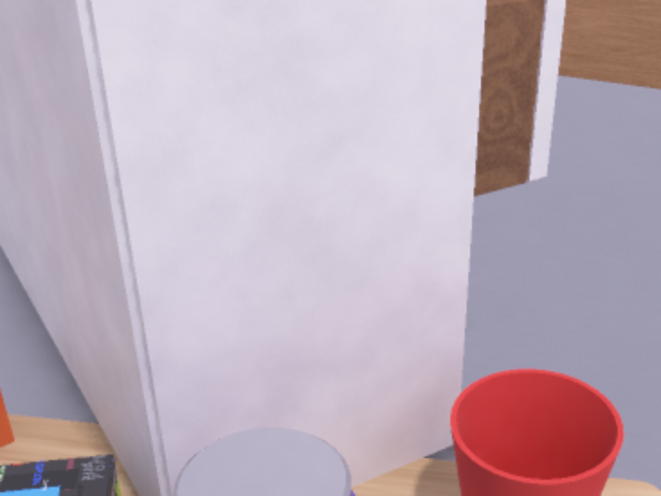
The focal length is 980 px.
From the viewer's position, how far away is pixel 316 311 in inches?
18.82

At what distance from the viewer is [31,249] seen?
64.7cm

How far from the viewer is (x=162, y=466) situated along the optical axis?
0.486 m

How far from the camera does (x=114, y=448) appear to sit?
581 millimetres

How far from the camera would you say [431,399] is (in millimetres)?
547

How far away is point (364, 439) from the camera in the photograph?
53.6cm

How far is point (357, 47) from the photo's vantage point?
423mm

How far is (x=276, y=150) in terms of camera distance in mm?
428

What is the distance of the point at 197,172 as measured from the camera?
1.362ft

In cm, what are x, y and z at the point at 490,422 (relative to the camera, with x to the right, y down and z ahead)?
(8.5, 9.3, 51.0)
